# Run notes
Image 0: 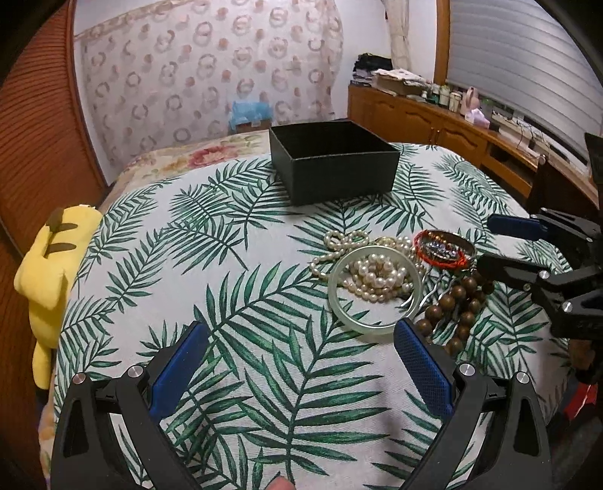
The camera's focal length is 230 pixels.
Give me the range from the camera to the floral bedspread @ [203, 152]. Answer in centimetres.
About 108.0 centimeters from the camera.
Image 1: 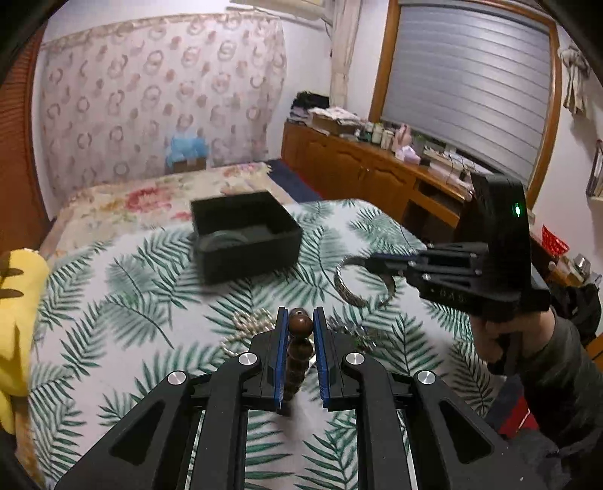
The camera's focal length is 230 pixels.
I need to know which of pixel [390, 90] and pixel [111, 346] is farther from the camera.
Pixel [390, 90], by depth.
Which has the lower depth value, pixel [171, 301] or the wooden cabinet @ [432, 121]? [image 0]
Looks like pixel [171, 301].
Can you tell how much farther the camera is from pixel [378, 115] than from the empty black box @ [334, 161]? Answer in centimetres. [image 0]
139.6 centimeters.
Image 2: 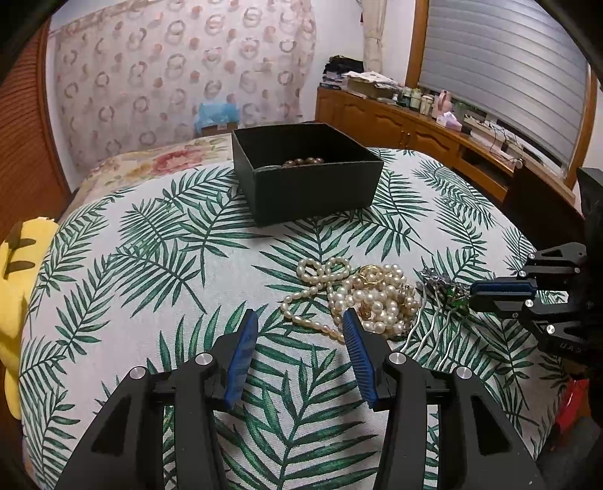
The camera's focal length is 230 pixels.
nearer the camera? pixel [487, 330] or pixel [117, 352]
Pixel [117, 352] is the nearer one.
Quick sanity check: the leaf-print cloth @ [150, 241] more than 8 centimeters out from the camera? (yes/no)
yes
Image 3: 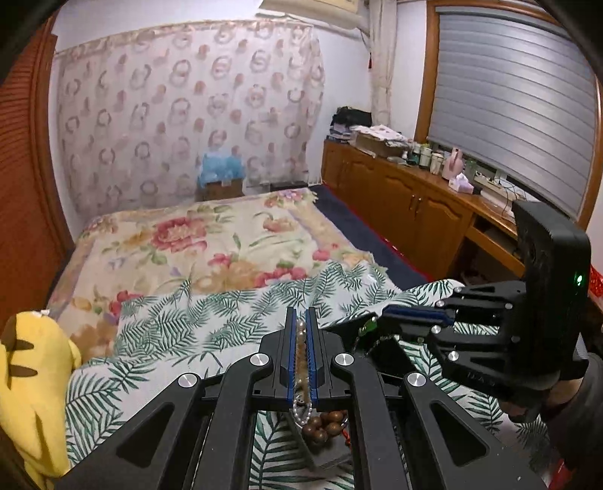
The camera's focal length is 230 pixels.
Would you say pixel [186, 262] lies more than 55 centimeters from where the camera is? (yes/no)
yes
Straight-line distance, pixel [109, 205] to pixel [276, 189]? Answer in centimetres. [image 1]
Somewhere around 92.3 centimeters.
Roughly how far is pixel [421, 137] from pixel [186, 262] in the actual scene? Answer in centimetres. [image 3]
That's roughly 188.1 centimeters.
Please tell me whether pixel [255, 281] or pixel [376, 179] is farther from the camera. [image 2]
Looks like pixel [376, 179].
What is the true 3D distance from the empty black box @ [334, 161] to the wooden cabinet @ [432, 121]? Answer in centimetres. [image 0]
approx 147.7 centimeters
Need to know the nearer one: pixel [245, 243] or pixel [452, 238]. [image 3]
Pixel [245, 243] sits closer.
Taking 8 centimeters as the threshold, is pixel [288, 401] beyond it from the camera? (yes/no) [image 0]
yes
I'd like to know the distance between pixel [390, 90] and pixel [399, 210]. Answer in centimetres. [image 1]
It comes to 117.3 centimeters.
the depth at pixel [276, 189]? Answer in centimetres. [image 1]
Close to 121.5 centimeters.
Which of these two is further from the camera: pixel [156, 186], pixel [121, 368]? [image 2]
Pixel [156, 186] is further away.
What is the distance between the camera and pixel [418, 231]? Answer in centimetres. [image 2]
About 22.3 centimeters.
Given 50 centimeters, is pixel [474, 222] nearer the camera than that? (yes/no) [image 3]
no
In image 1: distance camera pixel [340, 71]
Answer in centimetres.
Its depth is about 164.4 centimeters.
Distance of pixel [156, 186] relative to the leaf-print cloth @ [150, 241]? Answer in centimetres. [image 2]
10.7 centimeters or so.
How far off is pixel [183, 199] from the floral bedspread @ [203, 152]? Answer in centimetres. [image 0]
About 101.5 centimeters, straight-line.
